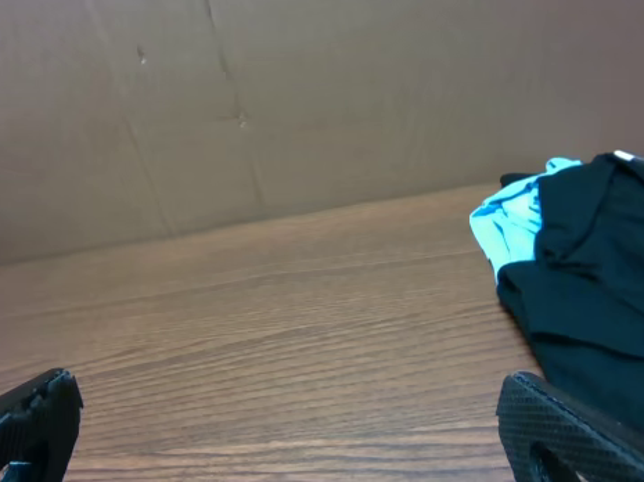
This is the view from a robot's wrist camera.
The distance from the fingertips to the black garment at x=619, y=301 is 32 centimeters.
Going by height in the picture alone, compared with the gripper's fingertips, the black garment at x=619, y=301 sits higher.
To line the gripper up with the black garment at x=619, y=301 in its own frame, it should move 23 centimeters right and 10 centimeters down.
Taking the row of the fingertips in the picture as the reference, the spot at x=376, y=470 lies below it.
